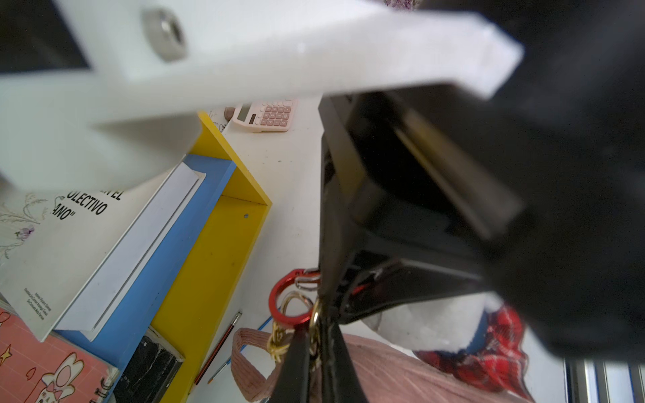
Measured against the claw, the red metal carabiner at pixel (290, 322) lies left.
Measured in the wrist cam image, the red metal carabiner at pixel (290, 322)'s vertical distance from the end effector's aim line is 4 millimetres up.
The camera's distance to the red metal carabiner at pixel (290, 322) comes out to 92 millimetres.
